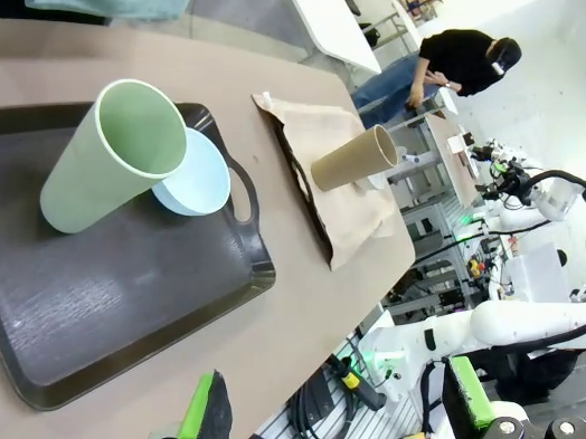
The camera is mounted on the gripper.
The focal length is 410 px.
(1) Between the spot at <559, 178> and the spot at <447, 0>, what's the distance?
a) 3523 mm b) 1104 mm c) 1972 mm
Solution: a)
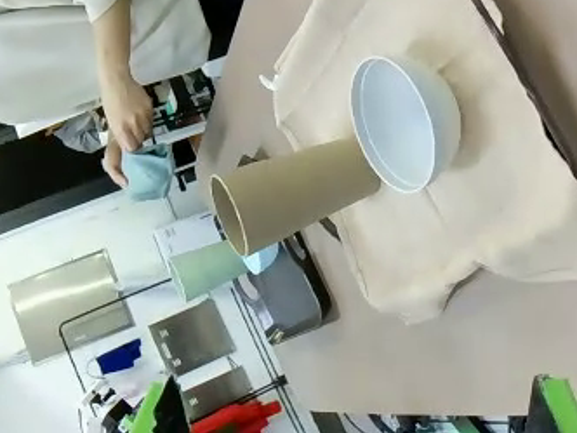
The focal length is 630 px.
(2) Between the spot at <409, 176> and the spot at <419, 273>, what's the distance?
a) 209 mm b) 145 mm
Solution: b)
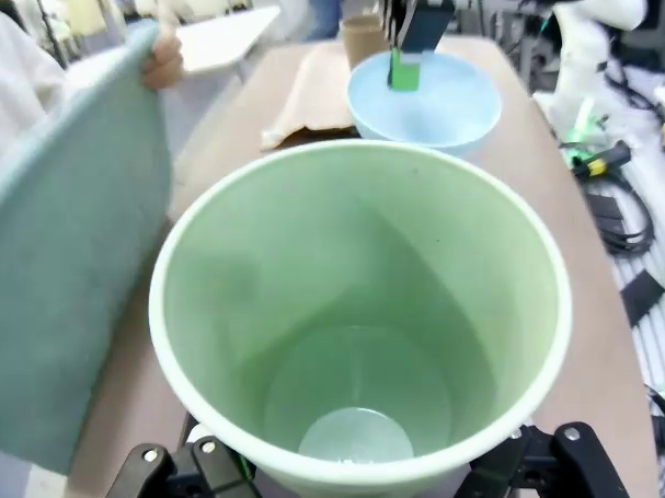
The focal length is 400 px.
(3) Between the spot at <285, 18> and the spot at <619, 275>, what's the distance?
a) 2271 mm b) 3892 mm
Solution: b)
